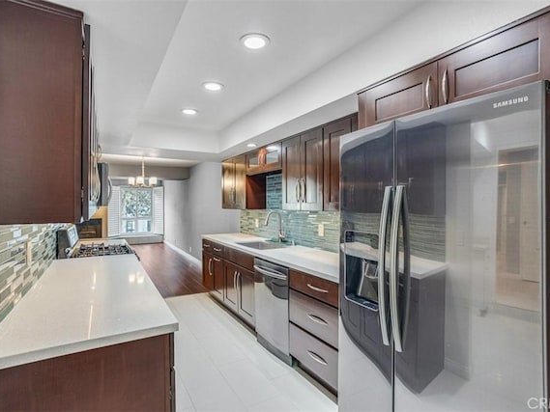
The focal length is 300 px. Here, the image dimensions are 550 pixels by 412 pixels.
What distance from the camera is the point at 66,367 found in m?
1.16

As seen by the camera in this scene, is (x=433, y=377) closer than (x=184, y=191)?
Yes

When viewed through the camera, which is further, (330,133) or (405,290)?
(330,133)

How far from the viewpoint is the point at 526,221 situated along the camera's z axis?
3.32ft

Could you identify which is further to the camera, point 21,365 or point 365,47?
point 365,47

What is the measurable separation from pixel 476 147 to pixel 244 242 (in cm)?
315

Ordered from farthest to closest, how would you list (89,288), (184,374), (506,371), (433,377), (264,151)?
(264,151) > (184,374) > (89,288) > (433,377) > (506,371)

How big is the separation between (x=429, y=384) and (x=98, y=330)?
1.43 metres

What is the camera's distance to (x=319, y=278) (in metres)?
2.25

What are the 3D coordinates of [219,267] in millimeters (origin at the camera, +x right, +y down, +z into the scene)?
(-763, 857, 4143)

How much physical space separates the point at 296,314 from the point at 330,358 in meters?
0.46

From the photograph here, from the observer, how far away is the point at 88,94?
1.22 m

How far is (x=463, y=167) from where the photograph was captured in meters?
1.16

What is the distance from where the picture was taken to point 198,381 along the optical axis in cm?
239

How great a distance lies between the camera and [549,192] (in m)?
0.99

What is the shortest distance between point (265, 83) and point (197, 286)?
3.90 metres

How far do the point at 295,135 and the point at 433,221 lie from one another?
7.04 feet

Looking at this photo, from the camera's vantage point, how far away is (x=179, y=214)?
9136 millimetres

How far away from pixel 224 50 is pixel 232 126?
188cm

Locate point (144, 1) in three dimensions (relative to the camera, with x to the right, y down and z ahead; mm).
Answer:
(-520, -817, 1193)

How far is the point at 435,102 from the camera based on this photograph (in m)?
1.53

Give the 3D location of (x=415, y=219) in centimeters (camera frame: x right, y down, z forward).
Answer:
(62, 6, 133)

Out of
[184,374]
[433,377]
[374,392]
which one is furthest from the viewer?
[184,374]
